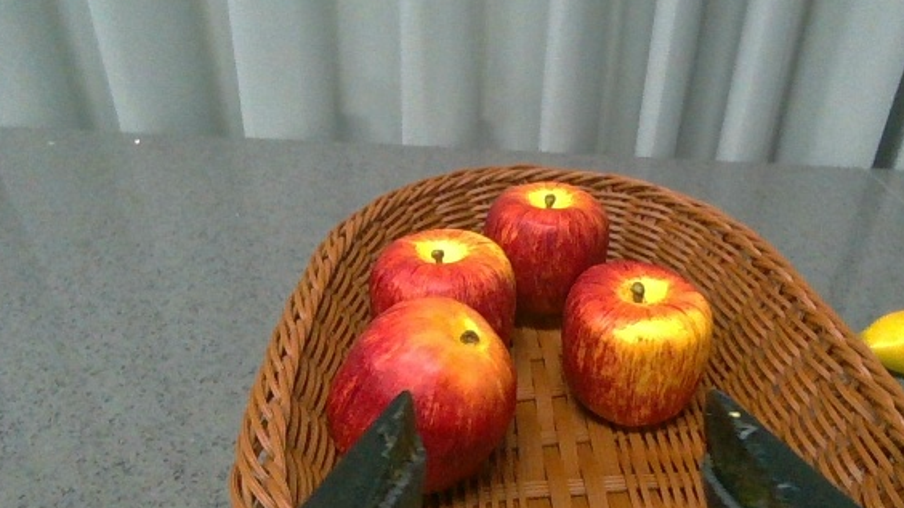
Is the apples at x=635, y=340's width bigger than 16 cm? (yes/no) No.
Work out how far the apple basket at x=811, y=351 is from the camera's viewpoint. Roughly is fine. 28 cm.
